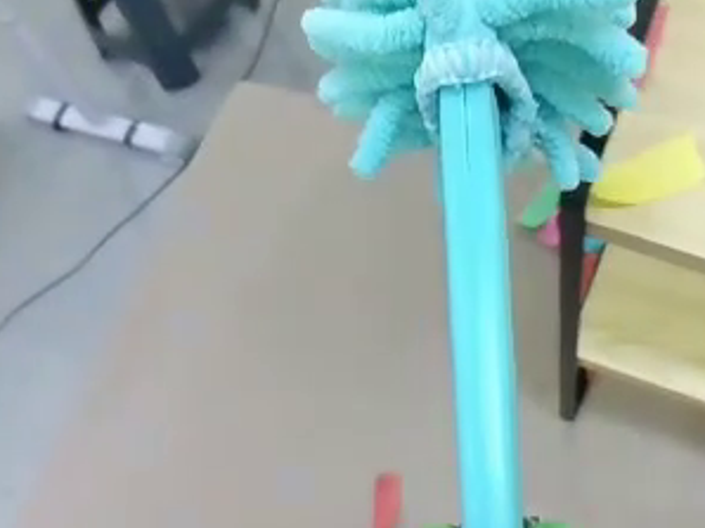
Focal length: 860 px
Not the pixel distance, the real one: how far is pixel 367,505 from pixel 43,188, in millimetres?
1593 mm
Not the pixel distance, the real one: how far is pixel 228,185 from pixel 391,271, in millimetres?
179 mm
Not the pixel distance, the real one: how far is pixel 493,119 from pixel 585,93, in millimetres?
27 mm
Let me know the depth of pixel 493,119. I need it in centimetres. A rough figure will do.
13 cm
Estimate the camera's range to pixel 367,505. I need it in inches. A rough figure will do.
25 in
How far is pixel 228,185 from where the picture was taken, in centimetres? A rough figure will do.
77 cm
